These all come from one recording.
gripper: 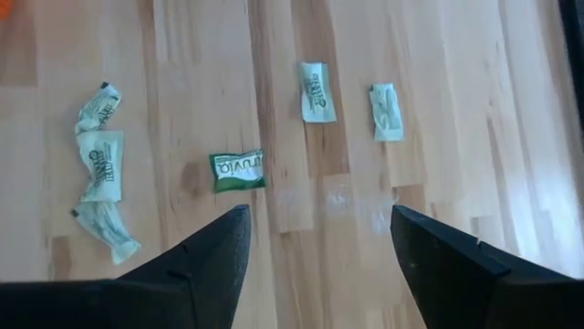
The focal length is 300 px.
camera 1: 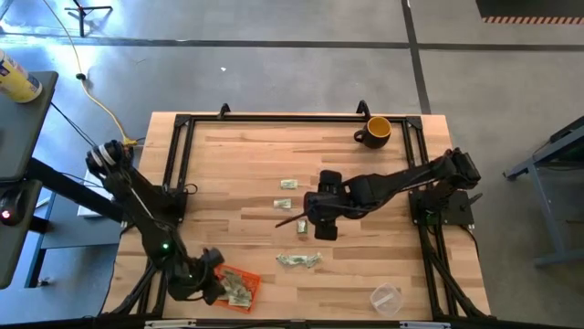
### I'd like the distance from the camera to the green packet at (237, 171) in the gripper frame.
Approximately 11 inches.

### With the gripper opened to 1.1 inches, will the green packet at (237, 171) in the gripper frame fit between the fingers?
Nope.

